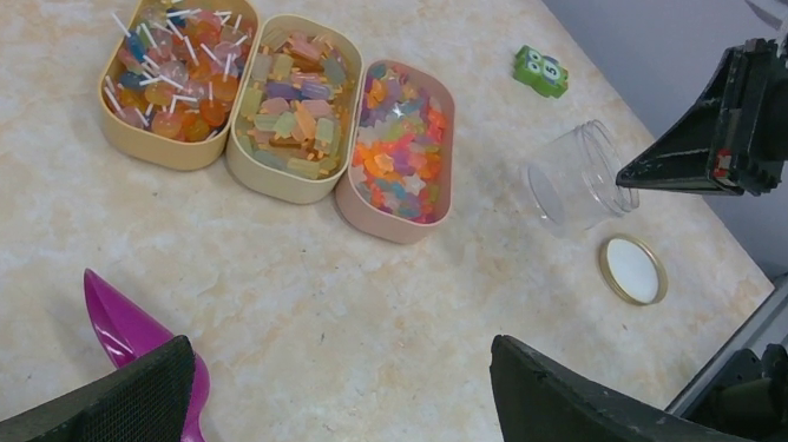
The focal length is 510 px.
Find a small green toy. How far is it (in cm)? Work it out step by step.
Location: (540, 71)
Edges: (516, 57), (566, 88)
Size in the image = √((566 − 516)² + (88 − 57)²) = 59 px
True size ≈ 7.5 cm
Depth = focal length × true size / size in the image = 510 × 7.5 / 59 = 64.8 cm
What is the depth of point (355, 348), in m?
0.416
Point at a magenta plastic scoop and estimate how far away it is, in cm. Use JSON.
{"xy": [130, 332], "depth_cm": 30.5}
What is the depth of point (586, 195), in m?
0.456
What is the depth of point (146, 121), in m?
0.396
